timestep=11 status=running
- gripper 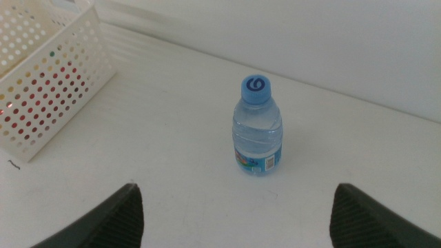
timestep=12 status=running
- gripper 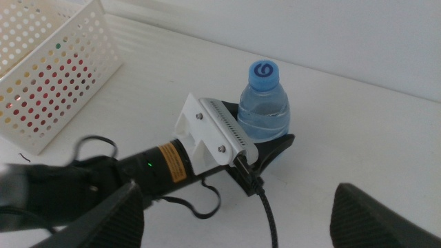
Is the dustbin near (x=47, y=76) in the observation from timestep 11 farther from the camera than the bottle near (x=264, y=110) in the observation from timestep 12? Yes
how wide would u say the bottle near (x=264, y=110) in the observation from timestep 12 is Approx. 5.5 cm
